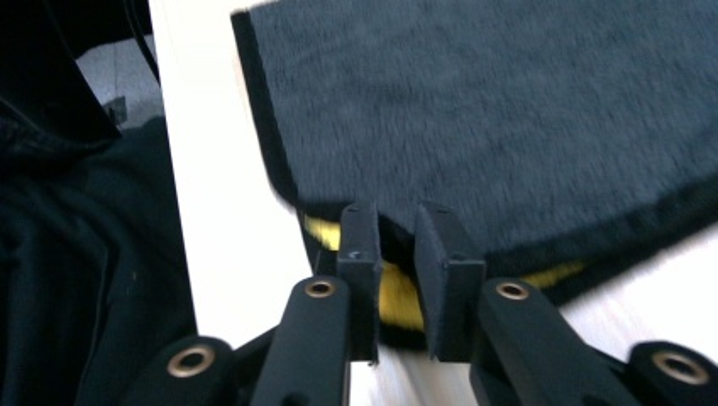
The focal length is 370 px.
Does this frame include the cloth?
Answer: yes
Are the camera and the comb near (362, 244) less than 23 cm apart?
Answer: I can't find the comb in this picture.
What distance is point (317, 44) from the camera at?
Answer: Around 18.7 cm.
depth of point (679, 351)
Answer: That's 5.5 cm.
